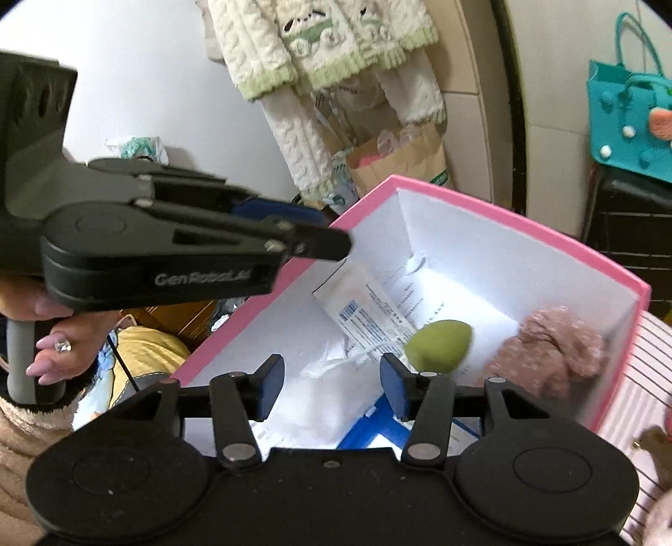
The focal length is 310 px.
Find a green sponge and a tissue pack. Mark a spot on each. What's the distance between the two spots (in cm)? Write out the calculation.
Green sponge: pixel (439, 343), depth: about 21.7 cm
Tissue pack: pixel (364, 316), depth: about 23.3 cm
Difference across the image: about 5.8 cm
Depth difference = 23.3 - 21.7 = 1.6 cm
Total distance = sqrt(difference across the image^2 + depth difference^2) = sqrt(5.8^2 + 1.6^2) = 6.0 cm
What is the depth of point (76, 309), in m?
0.075
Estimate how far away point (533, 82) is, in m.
0.528
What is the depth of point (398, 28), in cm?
58.8
